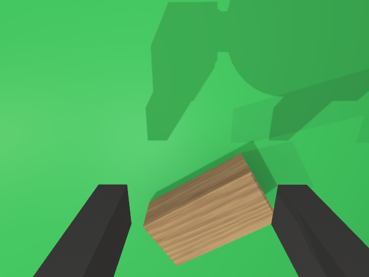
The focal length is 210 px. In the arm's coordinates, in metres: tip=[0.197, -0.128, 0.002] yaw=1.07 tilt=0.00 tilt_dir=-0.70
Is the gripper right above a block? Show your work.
Block: pixel (208, 212)
Spot straight below the gripper: (196, 152)
Offset right in the picture: about 0.007 m
Offset up in the picture: about -0.029 m
Picture right, in the arm's axes = (cos(yaw), sin(yaw)) = (cos(1.07), sin(1.07)) = (0.480, 0.877)
Picture up, in the arm's axes = (-sin(yaw), cos(yaw)) = (-0.877, 0.480)
Move = offset right * picture right + offset up * picture up = 0.007 * (0.480, 0.877) + (-0.029) * (-0.877, 0.480) = (0.029, -0.008) m
Goal = tip + move = (0.197, -0.128) + (0.029, -0.008) = (0.226, -0.136) m
Length of the move = sqrt(0.029^2 + (-0.008)^2) = 0.030 m
Lined up (within 0.02 m)? 0.030 >= 0.02, so no
